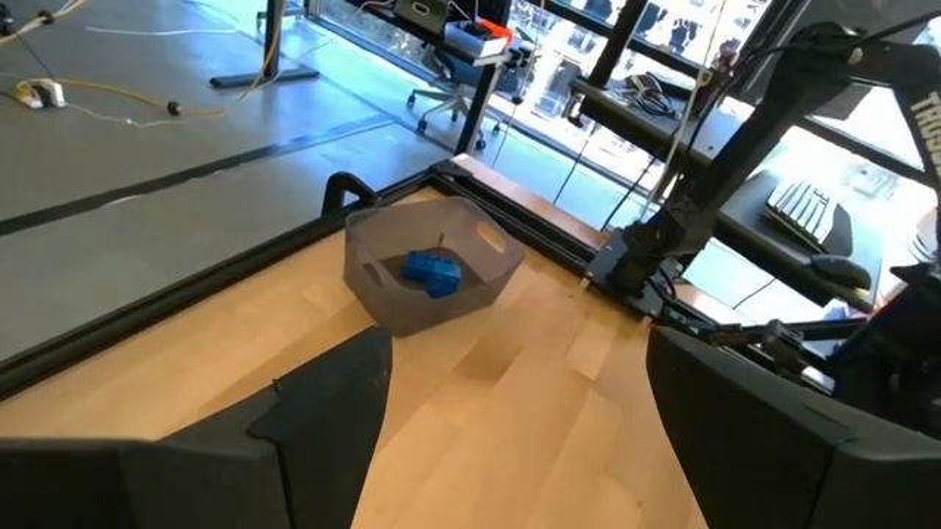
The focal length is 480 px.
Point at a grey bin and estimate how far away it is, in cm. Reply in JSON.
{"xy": [443, 227], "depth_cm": 70.1}
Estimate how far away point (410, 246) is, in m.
0.67
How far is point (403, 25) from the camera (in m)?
2.14
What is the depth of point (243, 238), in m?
2.01
